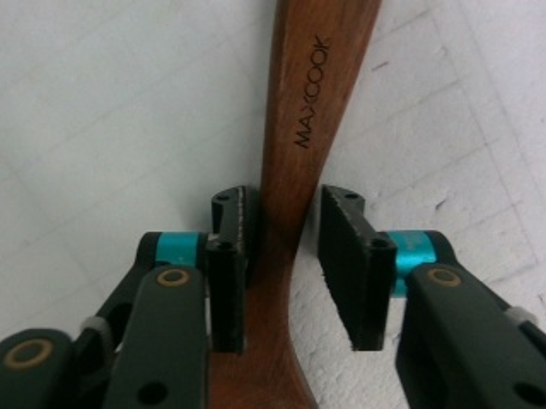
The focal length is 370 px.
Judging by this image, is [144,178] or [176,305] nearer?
[176,305]

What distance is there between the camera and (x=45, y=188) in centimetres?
9.9

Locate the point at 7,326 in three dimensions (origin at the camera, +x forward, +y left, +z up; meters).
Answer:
(0.108, 0.082, -0.038)

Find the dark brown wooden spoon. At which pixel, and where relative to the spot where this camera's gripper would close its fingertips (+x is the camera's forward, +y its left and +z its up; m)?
[316, 109], offset (-0.030, -0.009, 0.027)

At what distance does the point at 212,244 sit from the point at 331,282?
0.034 m

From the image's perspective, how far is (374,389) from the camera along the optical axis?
11.9cm

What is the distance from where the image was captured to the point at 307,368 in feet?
0.381

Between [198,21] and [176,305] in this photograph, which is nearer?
[176,305]

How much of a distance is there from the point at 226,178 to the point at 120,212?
0.032 m

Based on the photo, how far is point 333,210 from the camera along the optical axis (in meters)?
0.084

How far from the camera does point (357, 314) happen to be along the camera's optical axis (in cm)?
7.2

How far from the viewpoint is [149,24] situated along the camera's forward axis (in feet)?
0.300

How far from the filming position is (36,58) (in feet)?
0.301

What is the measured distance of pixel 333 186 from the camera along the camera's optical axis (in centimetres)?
9.5

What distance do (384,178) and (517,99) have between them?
0.128 feet

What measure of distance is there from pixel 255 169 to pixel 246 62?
28 mm

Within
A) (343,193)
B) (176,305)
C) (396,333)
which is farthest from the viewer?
(396,333)

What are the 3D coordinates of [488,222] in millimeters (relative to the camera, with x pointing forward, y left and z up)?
(108, -60, -5)
